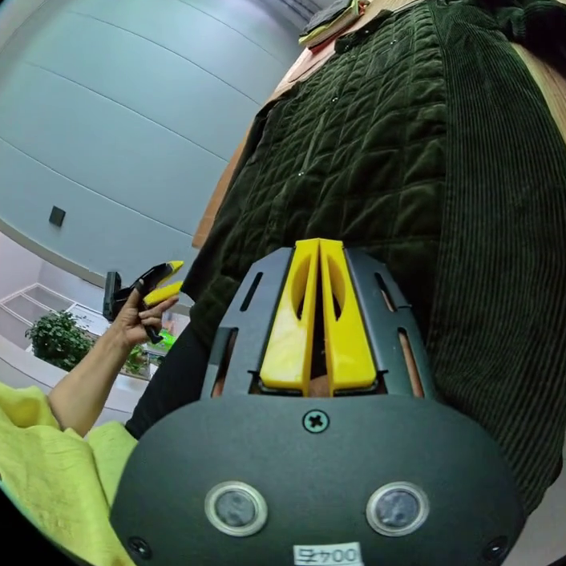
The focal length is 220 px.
depth at point 196,115: 103.8 cm
closer to viewer point 324,59 vs point 364,137: Point 364,137
point 447,148 camera range: 10.5 cm
